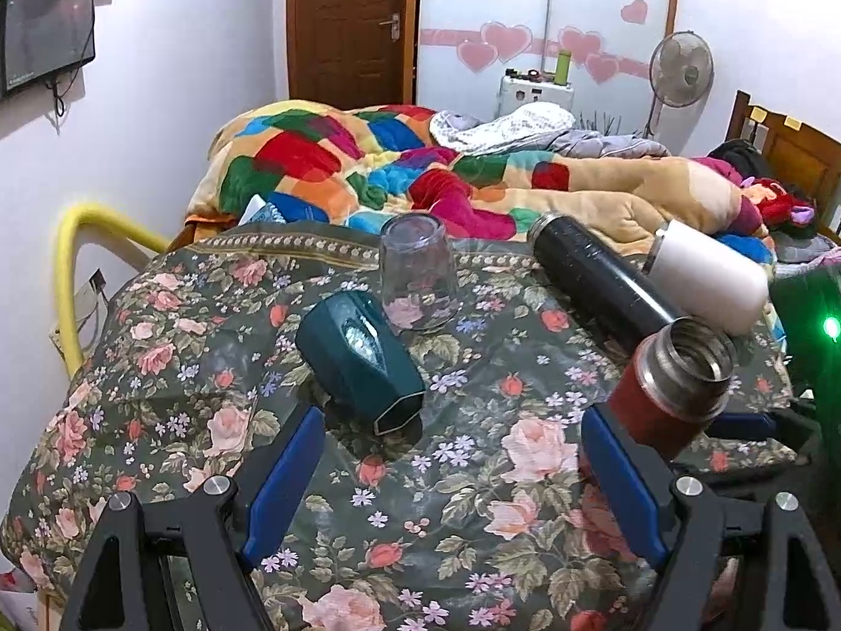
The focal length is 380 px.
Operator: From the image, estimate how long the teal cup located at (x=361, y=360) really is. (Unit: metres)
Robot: 0.100
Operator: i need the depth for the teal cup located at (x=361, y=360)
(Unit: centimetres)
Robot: 22.6
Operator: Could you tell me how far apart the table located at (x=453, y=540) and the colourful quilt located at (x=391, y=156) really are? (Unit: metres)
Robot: 0.830
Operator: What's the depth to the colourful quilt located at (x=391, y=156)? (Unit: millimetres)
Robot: 844
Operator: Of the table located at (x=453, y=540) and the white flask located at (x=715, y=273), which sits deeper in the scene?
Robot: white flask
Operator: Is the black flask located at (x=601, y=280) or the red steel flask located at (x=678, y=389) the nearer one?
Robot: red steel flask
